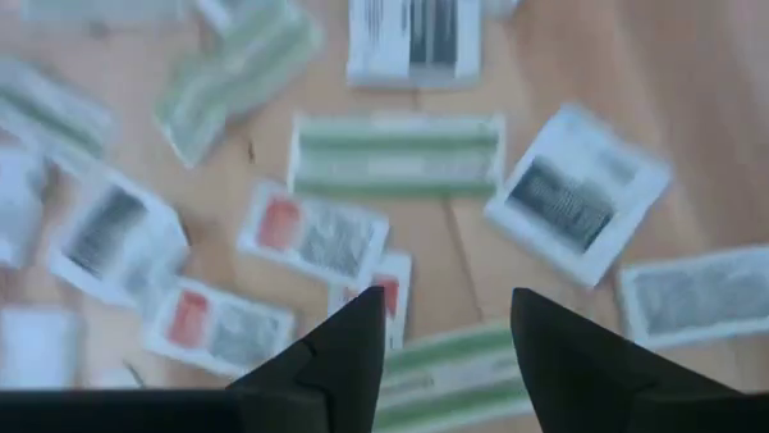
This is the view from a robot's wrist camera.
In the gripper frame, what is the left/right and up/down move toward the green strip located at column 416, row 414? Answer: left by 1.0 centimeters, down by 6.4 centimeters
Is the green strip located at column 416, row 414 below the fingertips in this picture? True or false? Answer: true
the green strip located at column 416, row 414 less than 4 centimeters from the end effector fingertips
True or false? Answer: false
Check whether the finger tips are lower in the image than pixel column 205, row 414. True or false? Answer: false
